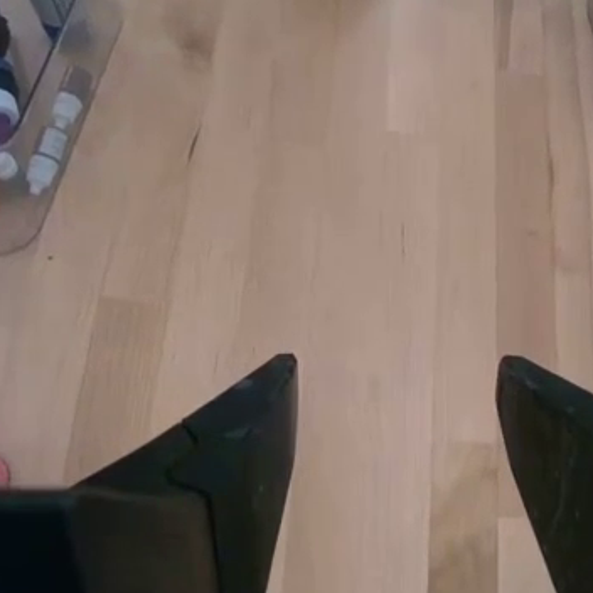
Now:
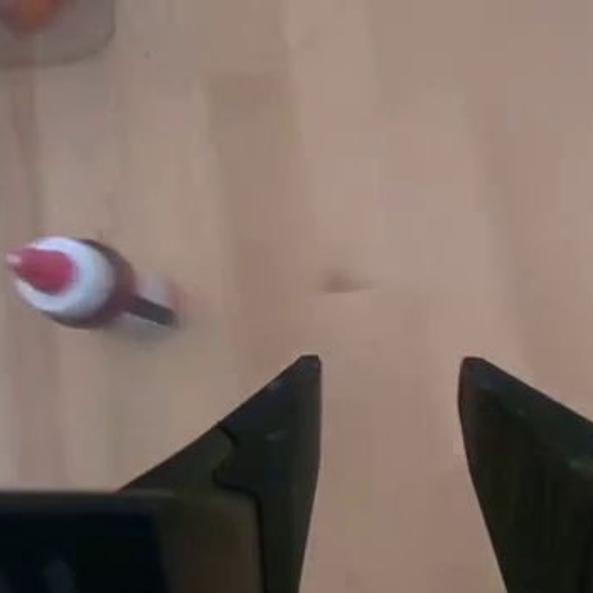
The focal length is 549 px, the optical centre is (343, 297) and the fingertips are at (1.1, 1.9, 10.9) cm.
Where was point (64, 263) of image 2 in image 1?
out of view
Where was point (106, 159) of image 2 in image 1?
out of view
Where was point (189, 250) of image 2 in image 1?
[36, 438]
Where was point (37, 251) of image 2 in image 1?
out of view
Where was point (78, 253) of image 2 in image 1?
out of view
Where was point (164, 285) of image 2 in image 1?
out of view
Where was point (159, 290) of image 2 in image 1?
out of view
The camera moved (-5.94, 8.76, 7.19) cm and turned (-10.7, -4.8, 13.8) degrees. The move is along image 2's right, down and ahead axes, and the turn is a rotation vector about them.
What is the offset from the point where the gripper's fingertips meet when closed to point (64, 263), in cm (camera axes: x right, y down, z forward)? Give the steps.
Match in image 1: out of view, so can't triangulate
Depth by eye ≈ 19.0 cm
Right of the camera = (x - centre x) * depth / focal length = (64 - 343) * 19.0 / 549 = -9.7 cm
Down from the camera = (y - centre y) * depth / focal length = (263 - 297) * 19.0 / 549 = -1.2 cm
Offset = (right, down, depth) - fingertips = (-9.7, -1.2, 19.0) - (1.1, 1.9, 10.9) = (-10.8, -3.1, 8.1) cm
Is that point where the fingertips would close? no
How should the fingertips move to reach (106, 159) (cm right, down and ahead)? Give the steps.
Match in image 1: out of view, so can't triangulate
Depth by eye ≈ 29.7 cm
Right of the camera = (x - centre x) * depth / focal length = (106 - 343) * 29.7 / 549 = -12.8 cm
Down from the camera = (y - centre y) * depth / focal length = (159 - 297) * 29.7 / 549 = -7.5 cm
Offset = (right, down, depth) - fingertips = (-12.8, -7.5, 29.7) - (1.1, 1.9, 10.9) = (-13.9, -9.4, 18.8) cm
Is that point where the fingertips would close? no
